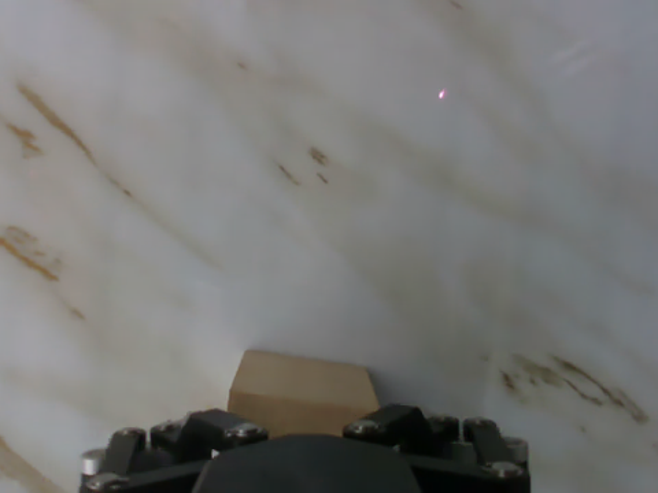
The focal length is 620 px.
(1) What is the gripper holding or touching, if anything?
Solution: The gripper appears to have a plain tan block between its fingers.
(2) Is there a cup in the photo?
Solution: No, there is no cup in view.
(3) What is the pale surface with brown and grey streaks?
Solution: A marble-patterned surface
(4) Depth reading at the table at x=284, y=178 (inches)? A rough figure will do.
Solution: 11 inches
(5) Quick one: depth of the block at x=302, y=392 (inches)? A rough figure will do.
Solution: 8 inches
